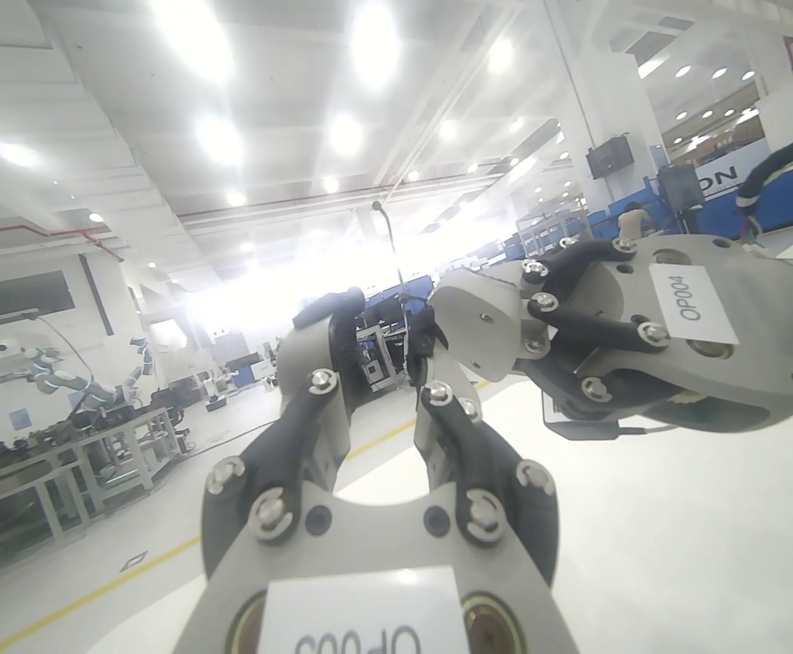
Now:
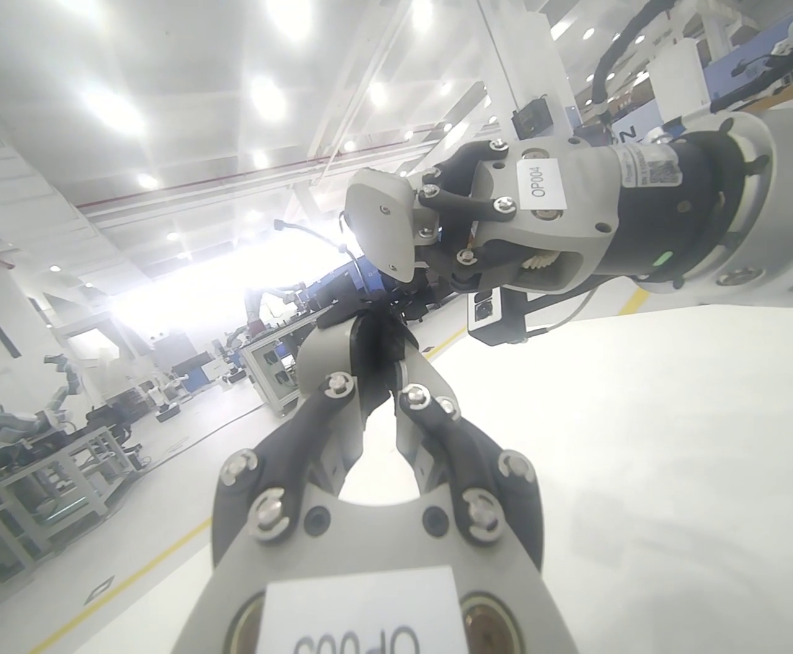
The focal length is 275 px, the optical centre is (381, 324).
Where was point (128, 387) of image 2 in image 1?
[188, 374]
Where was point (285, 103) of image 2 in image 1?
[360, 139]
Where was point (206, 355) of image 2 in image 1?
[256, 355]
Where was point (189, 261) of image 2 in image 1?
[256, 268]
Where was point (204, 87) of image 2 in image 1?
[293, 122]
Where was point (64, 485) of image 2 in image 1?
[124, 455]
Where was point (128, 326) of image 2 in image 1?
[198, 321]
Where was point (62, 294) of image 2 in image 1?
[153, 286]
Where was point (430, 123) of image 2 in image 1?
[496, 157]
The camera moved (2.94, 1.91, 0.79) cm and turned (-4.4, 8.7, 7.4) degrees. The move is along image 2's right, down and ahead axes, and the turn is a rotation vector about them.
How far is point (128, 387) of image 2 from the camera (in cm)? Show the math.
In image 1: (188, 374)
Lens distortion: small
Corrected for the turn = (188, 374) rotated by (4.4, -8.7, -7.4) degrees = (130, 387)
Disparity in x = 130 − 128 = 2 px, too small to triangulate
Depth by eye ≈ 620.1 cm
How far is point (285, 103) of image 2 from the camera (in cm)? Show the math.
In image 1: (360, 139)
Lens distortion: small
Corrected for the turn = (360, 139) rotated by (4.4, -8.7, -7.4) degrees = (287, 108)
Disparity in y = 108 − 103 = 5 px, too small to triangulate
Depth by eye ≈ 582.4 cm
